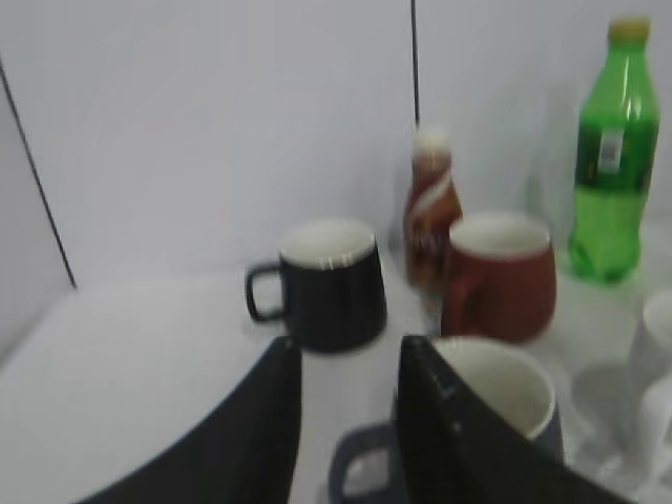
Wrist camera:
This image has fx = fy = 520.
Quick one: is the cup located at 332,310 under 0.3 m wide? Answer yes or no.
yes
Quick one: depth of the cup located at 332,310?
It's about 40.1 cm away.
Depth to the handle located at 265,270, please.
That's 41.7 cm.
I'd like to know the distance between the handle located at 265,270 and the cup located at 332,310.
approx 6.4 cm
